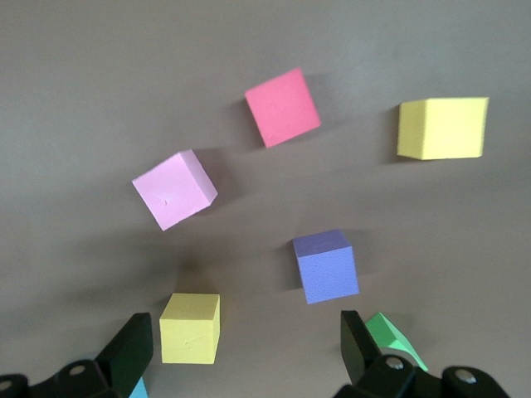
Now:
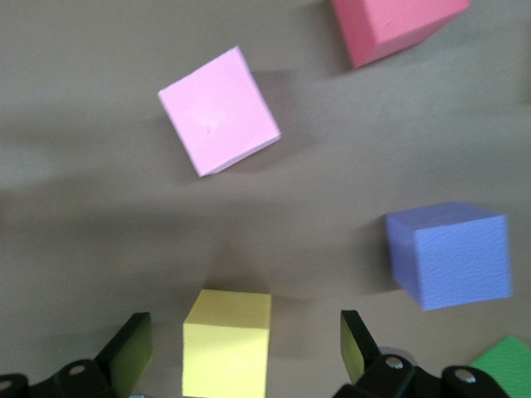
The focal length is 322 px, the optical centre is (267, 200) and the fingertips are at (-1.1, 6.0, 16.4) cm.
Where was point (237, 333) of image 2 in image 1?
[194, 323]
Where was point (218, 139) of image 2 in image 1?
[172, 208]
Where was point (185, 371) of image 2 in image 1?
[163, 348]
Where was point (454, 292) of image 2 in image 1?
[325, 292]
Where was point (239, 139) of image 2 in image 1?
[185, 208]
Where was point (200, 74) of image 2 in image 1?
[158, 169]
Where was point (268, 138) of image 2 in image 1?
[204, 207]
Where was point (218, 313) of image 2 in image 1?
[182, 311]
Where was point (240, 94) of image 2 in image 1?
[184, 181]
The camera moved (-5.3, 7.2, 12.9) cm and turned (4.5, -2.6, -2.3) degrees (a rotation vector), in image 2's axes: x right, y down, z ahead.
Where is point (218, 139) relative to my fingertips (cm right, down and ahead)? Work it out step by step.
In image 1: (172, 208)
Lens distortion: small
With the camera's turn undone = (172, 208) rotated by (-4.5, 2.6, 2.3) degrees = (187, 230)
Disparity in y = 230 − 139 = 91 px
Pixels from centre = 230 − 200 = 30 px
Depth = (focal length × move down − pixels from centre × move ahead) / disparity = (322 × 7.2 − 30 × 12.9) / 91 = (2318.4 − 387) / 91 = 1931.4 / 91 = 21.2 cm
Right of the camera = (x − centre x) × depth / focal length = (218 − 267) × 21.2 / 322 = -3.2 cm
Down from the camera = (y − centre y) × depth / focal length = (139 − 200) × 21.2 / 322 = -4.0 cm
Offset = (right, down, depth) − fingertips = (-3.2, -4.0, 21.2) − (-1.1, 6.0, 16.4) = (-2.1, -10.0, 4.8) cm
Would closing now pinch that exact spot? no
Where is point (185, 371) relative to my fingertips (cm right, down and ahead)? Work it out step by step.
In image 1: (163, 348)
Lens distortion: small, but the parallax is too slight for a reliable depth
Depth ≈ 23.2 cm
Right of the camera = (x − centre x) × depth / focal length = (185 − 267) × 23.2 / 322 = -5.9 cm
Down from the camera = (y − centre y) × depth / focal length = (371 − 200) × 23.2 / 322 = 12.3 cm
Offset = (right, down, depth) − fingertips = (-5.9, 12.3, 23.2) − (-1.1, 6.0, 16.4) = (-4.8, 6.3, 6.8) cm
Would closing now pinch that exact spot? no
